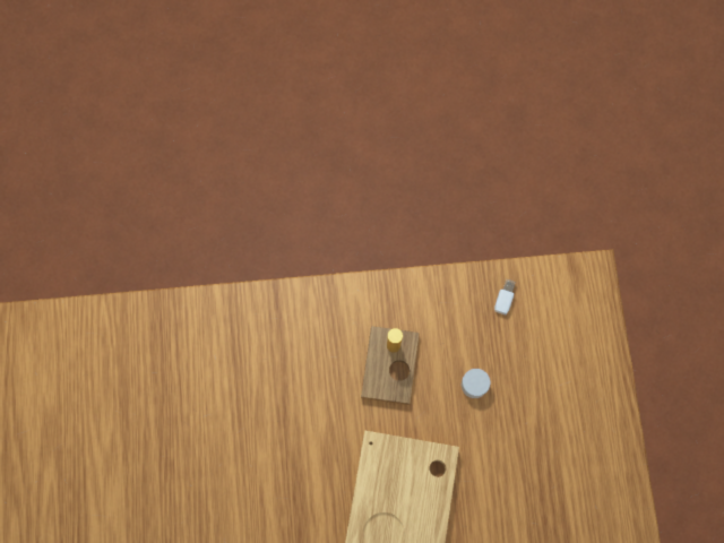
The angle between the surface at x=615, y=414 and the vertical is 90 degrees.
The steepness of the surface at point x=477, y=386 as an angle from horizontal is 0 degrees.
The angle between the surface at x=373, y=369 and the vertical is 90 degrees.
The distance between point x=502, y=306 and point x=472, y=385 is 107mm.
